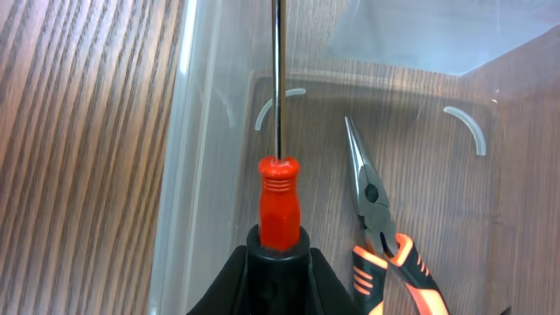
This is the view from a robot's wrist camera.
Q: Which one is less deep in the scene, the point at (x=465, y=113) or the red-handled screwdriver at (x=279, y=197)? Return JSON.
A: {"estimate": "red-handled screwdriver at (x=279, y=197)"}
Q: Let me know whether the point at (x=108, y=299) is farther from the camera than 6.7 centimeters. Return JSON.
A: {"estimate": true}
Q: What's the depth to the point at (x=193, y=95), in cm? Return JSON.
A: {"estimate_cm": 17.1}
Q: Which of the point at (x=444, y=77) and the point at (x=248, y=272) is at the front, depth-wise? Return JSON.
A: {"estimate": "point at (x=248, y=272)"}
